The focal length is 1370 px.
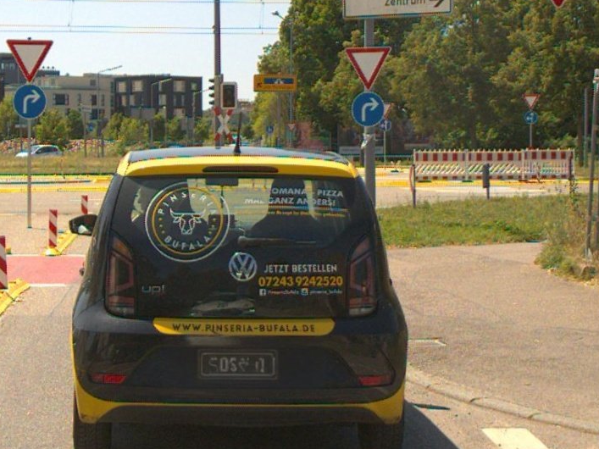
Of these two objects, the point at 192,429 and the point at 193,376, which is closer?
the point at 193,376

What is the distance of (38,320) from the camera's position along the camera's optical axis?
11.6m

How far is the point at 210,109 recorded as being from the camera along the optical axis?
167 feet

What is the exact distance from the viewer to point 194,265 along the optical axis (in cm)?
613

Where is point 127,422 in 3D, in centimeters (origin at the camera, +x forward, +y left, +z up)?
(608, 77, -84)

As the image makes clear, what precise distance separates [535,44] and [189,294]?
77125 millimetres

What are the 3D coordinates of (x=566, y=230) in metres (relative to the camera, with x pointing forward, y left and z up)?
(15.78, -2.99, -0.06)

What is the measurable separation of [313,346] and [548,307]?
5936 millimetres

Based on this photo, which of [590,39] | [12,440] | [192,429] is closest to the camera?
[192,429]

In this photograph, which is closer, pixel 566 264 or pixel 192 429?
pixel 192 429

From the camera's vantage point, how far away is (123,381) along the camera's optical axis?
606 centimetres

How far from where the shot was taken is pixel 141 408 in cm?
604

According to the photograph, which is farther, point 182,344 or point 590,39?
point 590,39

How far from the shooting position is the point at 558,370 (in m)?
9.16

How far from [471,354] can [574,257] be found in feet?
17.4

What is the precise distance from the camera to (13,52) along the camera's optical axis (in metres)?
24.0

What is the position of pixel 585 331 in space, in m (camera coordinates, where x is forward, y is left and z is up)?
(10.37, -2.10, -0.74)

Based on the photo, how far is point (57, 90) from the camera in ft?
79.3

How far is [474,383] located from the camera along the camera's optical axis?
8.79 meters

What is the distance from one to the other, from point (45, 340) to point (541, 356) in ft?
12.4

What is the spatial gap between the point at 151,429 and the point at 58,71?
61.7 feet

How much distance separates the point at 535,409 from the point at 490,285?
551cm

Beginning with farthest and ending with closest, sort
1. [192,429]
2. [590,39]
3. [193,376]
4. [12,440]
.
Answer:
[590,39]
[12,440]
[192,429]
[193,376]
